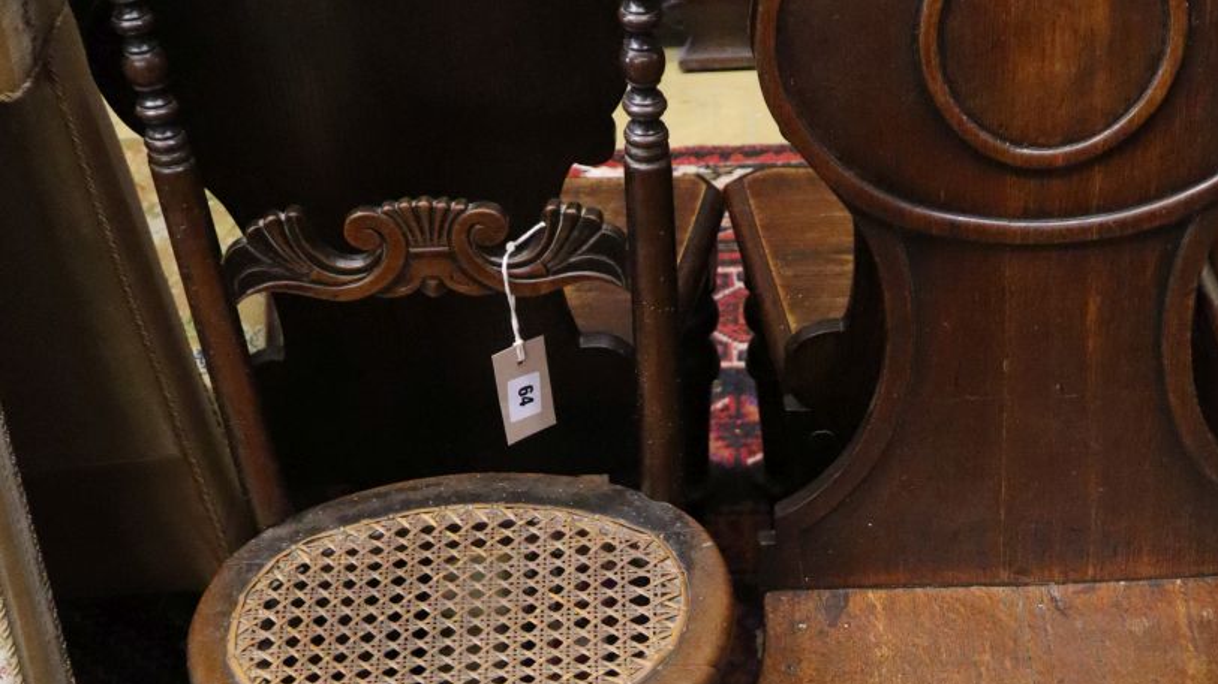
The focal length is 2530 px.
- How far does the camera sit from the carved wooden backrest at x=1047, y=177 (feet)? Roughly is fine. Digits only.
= 5
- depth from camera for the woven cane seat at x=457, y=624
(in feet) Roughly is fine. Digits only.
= 5
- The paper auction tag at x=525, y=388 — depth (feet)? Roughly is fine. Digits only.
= 5
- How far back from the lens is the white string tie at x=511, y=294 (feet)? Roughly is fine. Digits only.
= 5
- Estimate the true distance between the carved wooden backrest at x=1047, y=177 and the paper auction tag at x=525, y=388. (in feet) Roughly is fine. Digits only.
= 1
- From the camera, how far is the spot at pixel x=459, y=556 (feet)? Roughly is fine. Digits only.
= 5
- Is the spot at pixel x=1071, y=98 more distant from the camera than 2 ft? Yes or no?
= yes
